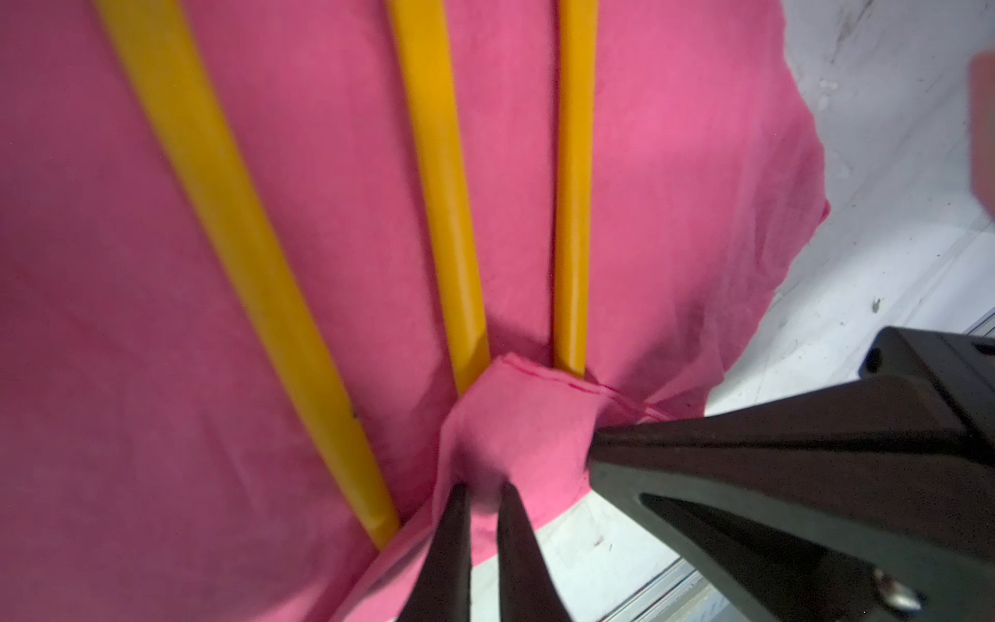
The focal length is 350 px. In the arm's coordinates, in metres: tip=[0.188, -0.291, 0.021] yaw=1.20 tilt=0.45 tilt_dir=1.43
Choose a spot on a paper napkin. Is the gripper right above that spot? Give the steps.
Paper napkin: pixel (673, 188)
Where the gripper would land: (484, 506)
Gap right in the picture ≈ 0.051 m
Gap up in the picture ≈ 0.076 m
Picture right, in the arm's axes = (cos(yaw), sin(yaw)) = (cos(1.20), sin(1.20)) = (0.362, 0.932)
Picture up, in the arm's axes = (-sin(yaw), cos(yaw)) = (-0.932, 0.362)
Move = gap right × picture right + gap up × picture up = 0.051 × (0.362, 0.932) + 0.076 × (-0.932, 0.362) = (-0.052, 0.075) m
Goal = tip + move = (0.188, -0.291) + (-0.052, 0.075) = (0.136, -0.216) m
Distance to move = √((-0.052)² + 0.075²) = 0.091 m
Lined up (within 0.02 m)? 0.091 ≥ 0.02, so no
